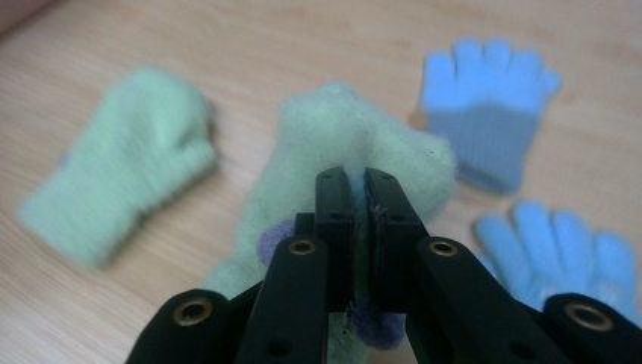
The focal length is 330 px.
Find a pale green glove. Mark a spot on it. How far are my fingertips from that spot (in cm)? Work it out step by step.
Where the fingertips would meet: at (346, 200), depth: about 11.2 cm
Pale green glove: at (141, 153), depth: about 17.8 cm
Forward = object depth - fingertip depth = 17.8 - 11.2 = 6.6 cm
Right of the fingertips: about -10.6 cm
Down from the fingertips: about -2.2 cm
Distance = sqrt(forward^2 + right^2 + down^2) = sqrt(6.6^2 + (-10.6)^2 + (-2.2)^2) = 12.7 cm
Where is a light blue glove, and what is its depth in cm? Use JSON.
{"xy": [547, 260], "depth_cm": 16.3}
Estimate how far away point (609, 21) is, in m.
0.264
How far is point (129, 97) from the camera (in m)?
0.194
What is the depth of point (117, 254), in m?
0.172
